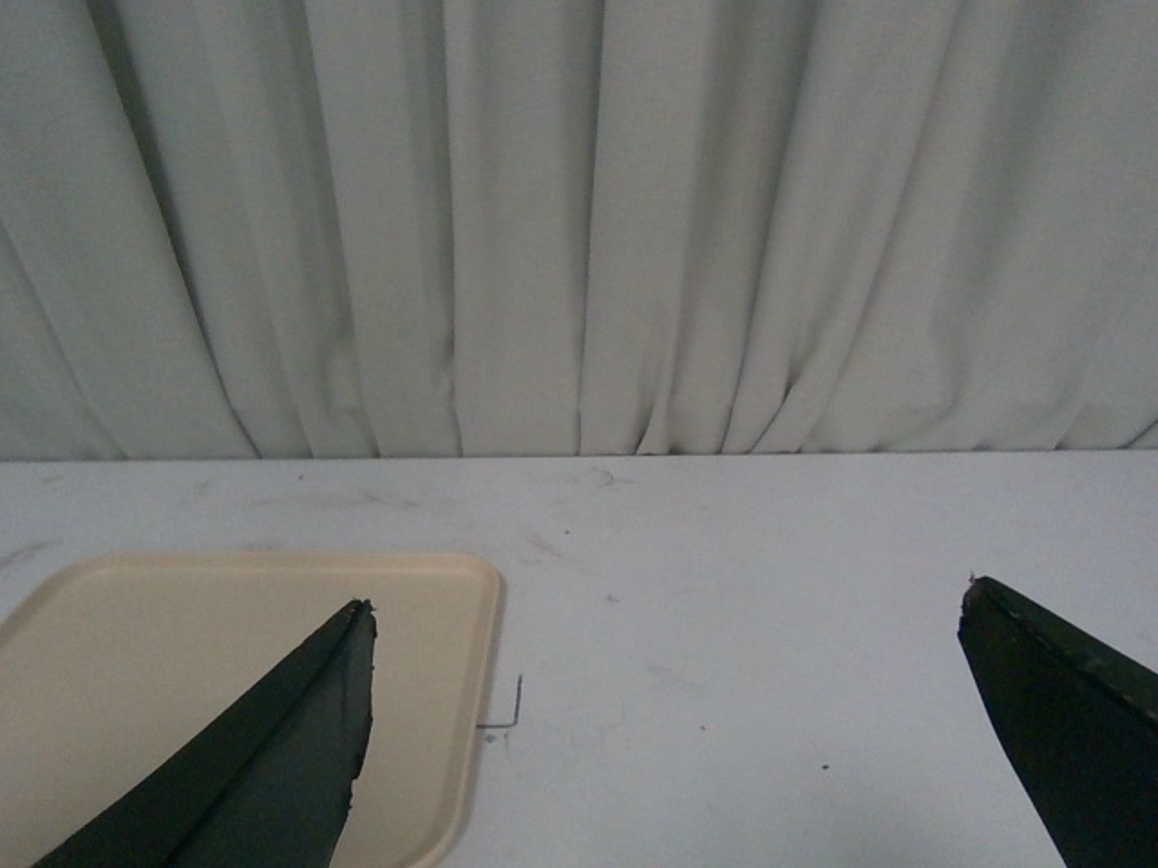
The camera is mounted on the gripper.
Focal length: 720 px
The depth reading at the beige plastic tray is 430 mm.
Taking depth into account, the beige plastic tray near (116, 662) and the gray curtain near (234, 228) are 293 mm apart.
